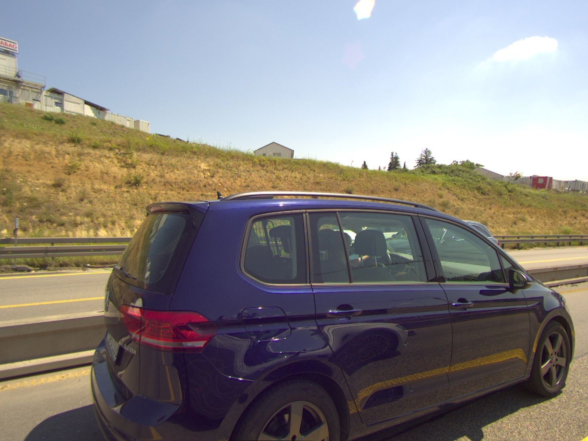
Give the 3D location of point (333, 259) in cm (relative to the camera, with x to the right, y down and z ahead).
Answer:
(24, 23, 218)

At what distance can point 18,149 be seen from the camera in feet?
56.3

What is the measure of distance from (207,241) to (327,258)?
0.72m

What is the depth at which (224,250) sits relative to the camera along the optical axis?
310 centimetres

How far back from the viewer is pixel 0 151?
54.7ft

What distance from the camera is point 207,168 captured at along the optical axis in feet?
74.8

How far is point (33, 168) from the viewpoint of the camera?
16288 mm

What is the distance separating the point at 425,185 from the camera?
1437 inches

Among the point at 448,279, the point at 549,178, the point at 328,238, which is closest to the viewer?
the point at 328,238

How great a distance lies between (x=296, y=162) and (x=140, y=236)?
92.2 ft

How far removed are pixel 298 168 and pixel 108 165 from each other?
13965 millimetres

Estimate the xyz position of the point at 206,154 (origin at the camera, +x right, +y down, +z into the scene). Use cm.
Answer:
(-599, -435, 2444)

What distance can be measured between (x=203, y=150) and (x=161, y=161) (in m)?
3.86

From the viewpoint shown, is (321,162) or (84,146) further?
(321,162)

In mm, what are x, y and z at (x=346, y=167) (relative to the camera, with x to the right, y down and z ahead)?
(4695, -4613, 32871)

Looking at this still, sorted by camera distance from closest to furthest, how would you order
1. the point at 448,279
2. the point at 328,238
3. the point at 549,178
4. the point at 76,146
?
the point at 328,238 → the point at 448,279 → the point at 76,146 → the point at 549,178

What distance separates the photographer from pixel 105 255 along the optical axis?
88.0 inches

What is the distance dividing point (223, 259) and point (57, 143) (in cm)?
2022

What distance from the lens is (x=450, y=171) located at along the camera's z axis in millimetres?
44262

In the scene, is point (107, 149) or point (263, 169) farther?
point (263, 169)

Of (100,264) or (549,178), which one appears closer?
(100,264)

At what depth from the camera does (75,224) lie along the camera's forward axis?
1440 centimetres

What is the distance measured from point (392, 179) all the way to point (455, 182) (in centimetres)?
1025
